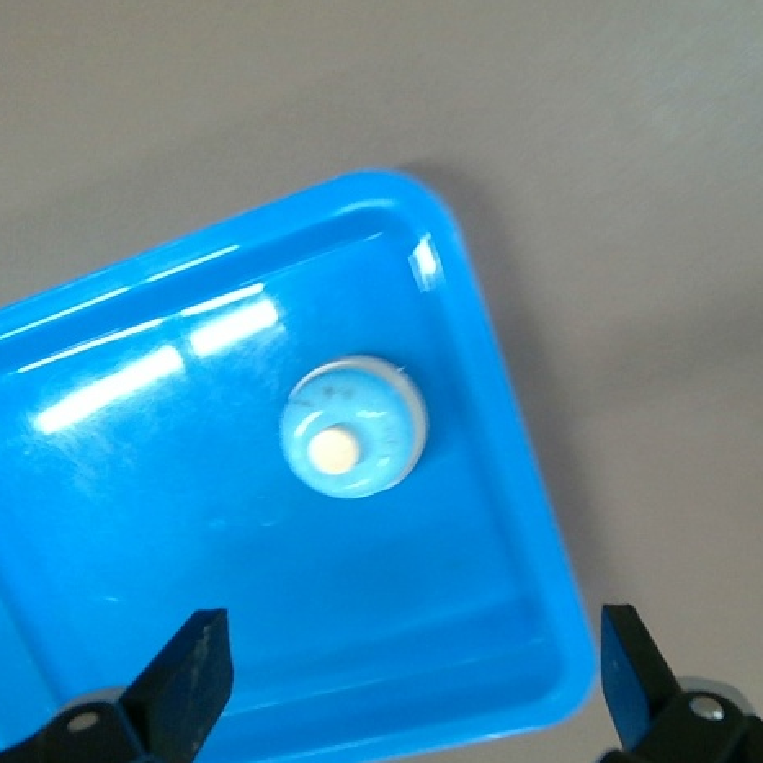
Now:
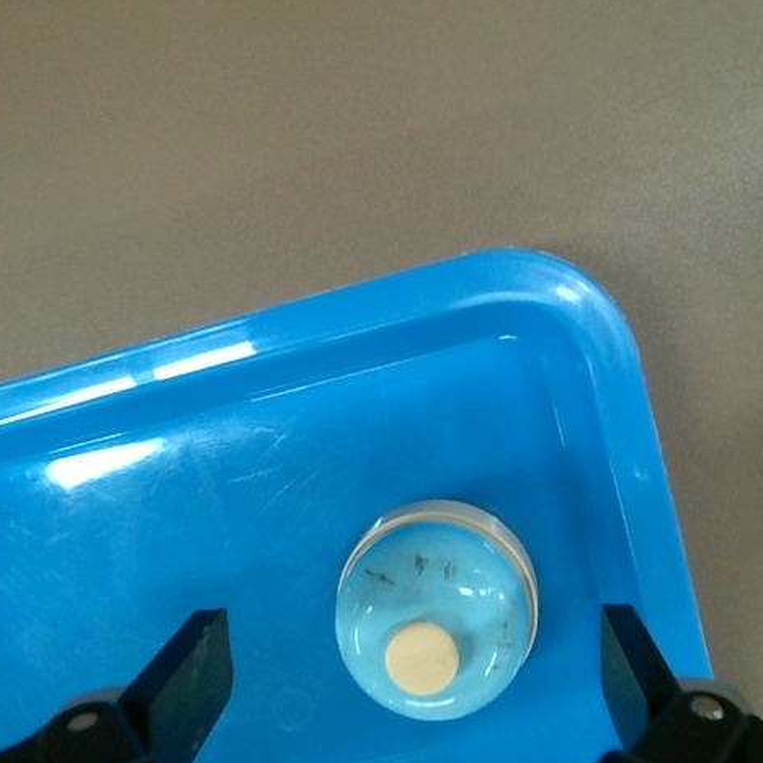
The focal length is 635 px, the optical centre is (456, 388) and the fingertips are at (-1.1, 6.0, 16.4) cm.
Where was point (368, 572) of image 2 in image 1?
[296, 402]
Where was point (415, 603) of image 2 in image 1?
[327, 417]
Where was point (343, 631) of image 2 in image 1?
[284, 441]
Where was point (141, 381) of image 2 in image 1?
[133, 285]
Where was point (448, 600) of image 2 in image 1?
[349, 413]
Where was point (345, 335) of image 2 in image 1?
[269, 240]
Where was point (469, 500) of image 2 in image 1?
[369, 353]
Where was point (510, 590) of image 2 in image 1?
[392, 406]
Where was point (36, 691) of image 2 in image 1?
[93, 516]
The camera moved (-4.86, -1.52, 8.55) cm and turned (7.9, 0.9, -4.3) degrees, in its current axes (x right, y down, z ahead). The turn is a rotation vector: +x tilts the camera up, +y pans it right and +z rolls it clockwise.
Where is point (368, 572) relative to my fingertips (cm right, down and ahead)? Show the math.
Match in image 1: (296, 402)
Lens distortion: small
With the camera's turn undone = (296, 402) rotated by (-7.9, -0.9, 4.3) degrees = (280, 478)
Shift in y = 478 − 572 = -94 px
Pixels from centre = 478 − 388 = 90 px
Depth = (focal length × move down − pixels from centre × move ahead) ÷ shift = (635 × (-1.52) − 90 × 8.55) ÷ (-94) = (-965.2 − 769.5) ÷ (-94) = -1734.7 ÷ (-94) = 18.5 cm
Right of the camera = (x − centre x) × depth ÷ focal length = (368 − 456) × 18.5 ÷ 635 = -2.6 cm
Down from the camera = (y − centre y) × depth ÷ focal length = (572 − 388) × 18.5 ÷ 635 = 5.4 cm
From the fingertips = (right, down, depth) − fingertips = (-2.6, 5.4, 18.5) − (-1.1, 6.0, 16.4) = (-1.5, -0.6, 2.1) cm
Between the fingers? no
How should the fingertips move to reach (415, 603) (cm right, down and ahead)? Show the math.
Match in image 1: (327, 417)
Lens distortion: small
With the camera's turn undone = (327, 417) rotated by (-7.9, -0.9, 4.3) degrees = (309, 496)
Shift in y = 496 − 603 = -107 px
Pixels from centre = 496 − 388 = 108 px
Depth = (focal length × move down − pixels from centre × move ahead) ÷ shift = (635 × (-1.52) − 108 × 8.55) ÷ (-107) = (-965.2 − 923.4) ÷ (-107) = -1888.6 ÷ (-107) = 17.7 cm
Right of the camera = (x − centre x) × depth ÷ focal length = (415 − 456) × 17.7 ÷ 635 = -1.1 cm
Down from the camera = (y − centre y) × depth ÷ focal length = (603 − 388) × 17.7 ÷ 635 = 6.0 cm
From the fingertips = (right, down, depth) − fingertips = (-1.1, 6.0, 17.7) − (-1.1, 6.0, 16.4) = (0.0, 0.0, 1.3) cm
Between the fingers? maybe
